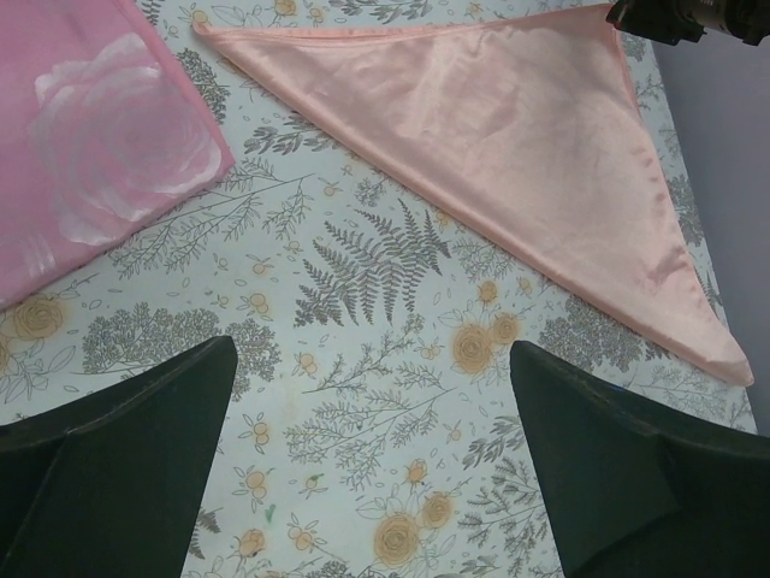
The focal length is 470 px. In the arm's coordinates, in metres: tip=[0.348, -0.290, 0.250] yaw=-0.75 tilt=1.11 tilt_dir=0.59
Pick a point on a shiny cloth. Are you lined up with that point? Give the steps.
Shiny cloth: at (507, 121)
Spot straight below the gripper: (247, 365)
Error right in the picture ≈ 0.238 m
Error up in the picture ≈ 0.246 m
Picture right, in the arm's axes = (cos(yaw), sin(yaw)) = (cos(-0.75), sin(-0.75)) = (0.732, -0.682)
Picture up, in the arm's axes = (-sin(yaw), cos(yaw)) = (0.682, 0.732)
Move = error right × picture right + error up × picture up = 0.238 × (0.732, -0.682) + 0.246 × (0.682, 0.732) = (0.342, 0.018) m
Goal = tip + move = (0.348, -0.290) + (0.342, 0.018) = (0.690, -0.272) m
Distance to move = √(0.342² + 0.018²) = 0.342 m
Lined up (within 0.02 m)? 0.342 ≥ 0.02, so no
